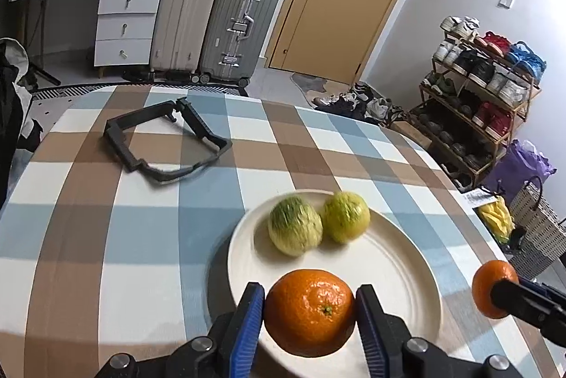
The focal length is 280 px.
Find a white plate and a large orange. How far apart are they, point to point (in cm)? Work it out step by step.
White plate: pixel (384, 259), depth: about 28.8 cm
Large orange: pixel (308, 307), depth: about 10.6 cm
Gap in the image plane: about 8.0 cm
Depth gap = 28.8 - 10.6 = 18.2 cm
Distance = sqrt(gap in the image plane^2 + depth gap^2) = sqrt(8.0^2 + 18.2^2) = 19.9 cm
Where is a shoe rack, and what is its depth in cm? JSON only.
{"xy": [519, 114], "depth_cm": 120.3}
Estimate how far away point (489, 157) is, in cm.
137.6
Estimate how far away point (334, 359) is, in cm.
19.2
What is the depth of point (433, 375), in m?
0.06
